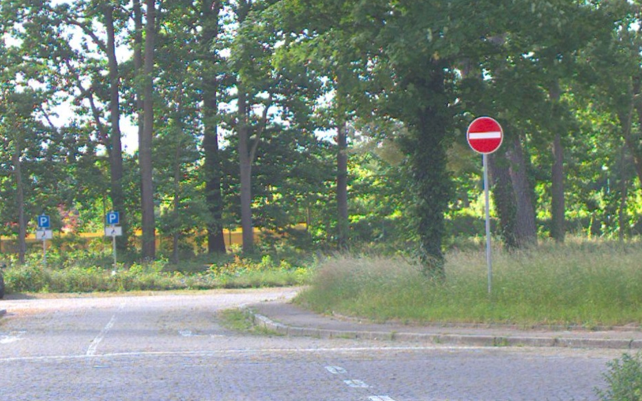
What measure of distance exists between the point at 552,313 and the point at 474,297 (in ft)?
9.00

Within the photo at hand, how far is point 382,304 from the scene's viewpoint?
43.1 m

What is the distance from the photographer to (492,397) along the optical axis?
71.1 ft

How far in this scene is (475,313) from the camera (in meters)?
38.7

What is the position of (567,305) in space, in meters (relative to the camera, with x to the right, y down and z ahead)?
(3.82, 1.62, 36.89)

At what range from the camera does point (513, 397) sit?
21.7 m

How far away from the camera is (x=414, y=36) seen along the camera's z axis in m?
40.8

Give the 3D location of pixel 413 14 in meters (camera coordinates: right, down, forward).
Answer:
(1.66, -3.32, 42.84)

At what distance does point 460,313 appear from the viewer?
39095 mm

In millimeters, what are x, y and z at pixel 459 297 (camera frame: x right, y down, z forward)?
(2345, 1645, 40353)

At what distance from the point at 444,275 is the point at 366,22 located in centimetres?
510

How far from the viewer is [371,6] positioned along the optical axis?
44343 millimetres

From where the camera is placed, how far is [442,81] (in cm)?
4376

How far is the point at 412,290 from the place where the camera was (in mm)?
42754
